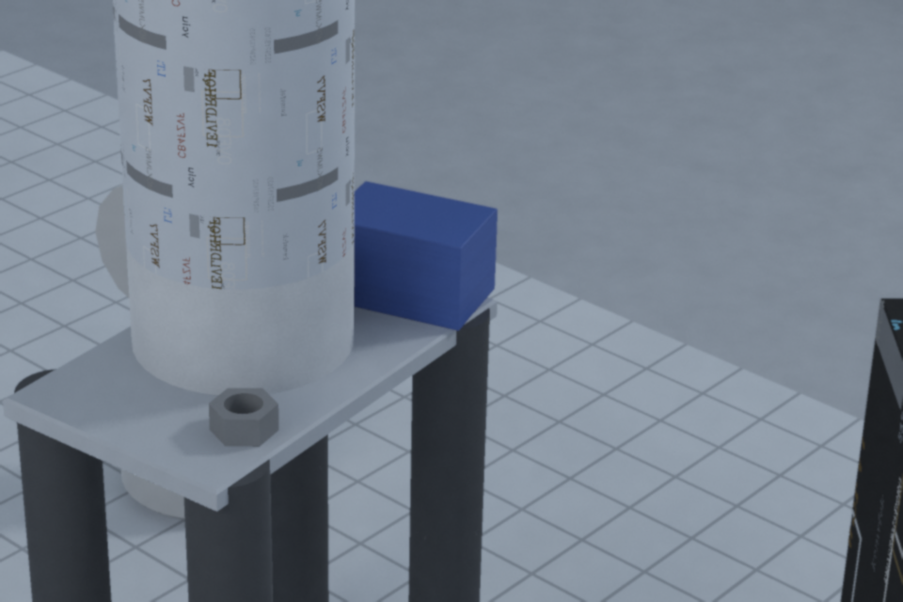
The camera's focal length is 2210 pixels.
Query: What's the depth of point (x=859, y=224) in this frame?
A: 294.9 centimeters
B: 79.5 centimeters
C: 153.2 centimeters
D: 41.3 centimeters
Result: A
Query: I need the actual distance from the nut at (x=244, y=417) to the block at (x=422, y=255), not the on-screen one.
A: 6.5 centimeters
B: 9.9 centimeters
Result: B
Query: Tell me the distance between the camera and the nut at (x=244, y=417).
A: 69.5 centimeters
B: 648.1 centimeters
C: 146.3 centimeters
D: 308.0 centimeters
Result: A
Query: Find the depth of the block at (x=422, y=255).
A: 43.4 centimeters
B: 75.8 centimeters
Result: B
